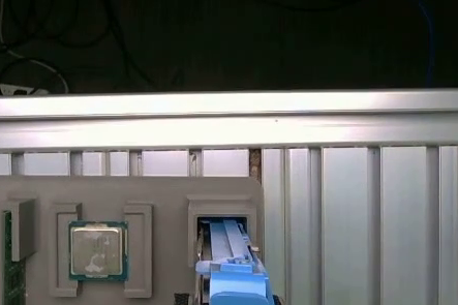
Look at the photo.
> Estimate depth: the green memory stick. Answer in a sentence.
The camera is separated from the green memory stick by 24.5 centimeters.
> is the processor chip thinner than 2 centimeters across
No.
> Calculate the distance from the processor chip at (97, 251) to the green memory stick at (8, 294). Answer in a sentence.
The straight-line distance between the processor chip and the green memory stick is 5.8 centimeters.
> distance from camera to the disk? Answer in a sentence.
The range from the camera to the disk is 12.4 centimeters.
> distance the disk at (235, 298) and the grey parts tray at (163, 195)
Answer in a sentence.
The Euclidean distance from the disk to the grey parts tray measures 14.8 centimeters.
